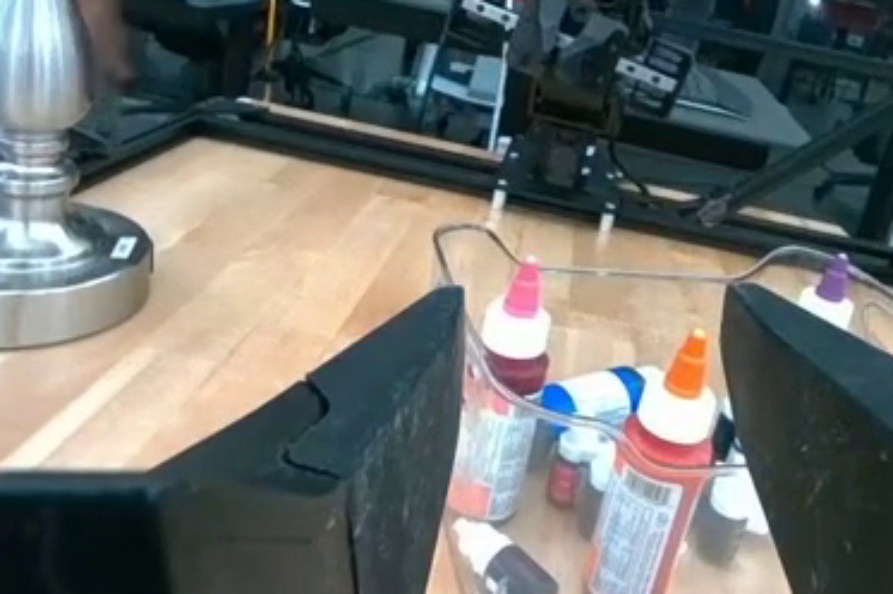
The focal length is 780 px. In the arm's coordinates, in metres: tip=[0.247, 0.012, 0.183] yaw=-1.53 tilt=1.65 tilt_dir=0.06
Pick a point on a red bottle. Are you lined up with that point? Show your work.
Red bottle: at (671, 403)
Where the gripper would land if lowered vertically: below the picture
Offset right in the picture ≈ 0.062 m
Offset up in the picture ≈ 0.153 m
Picture right, in the arm's axes = (cos(yaw), sin(yaw)) = (cos(-1.53), sin(-1.53)) = (0.041, -0.999)
Picture up, in the arm's axes = (-sin(yaw), cos(yaw)) = (0.999, 0.041)
Move = offset right × picture right + offset up × picture up = 0.062 × (0.041, -0.999) + 0.153 × (0.999, 0.041) = (0.155, -0.056) m
Goal = tip + move = (0.247, 0.012) + (0.155, -0.056) = (0.402, -0.044) m
Distance to move = √(0.155² + (-0.056)²) = 0.165 m
Lined up (within 0.02 m)? 0.165 ≥ 0.02, so no
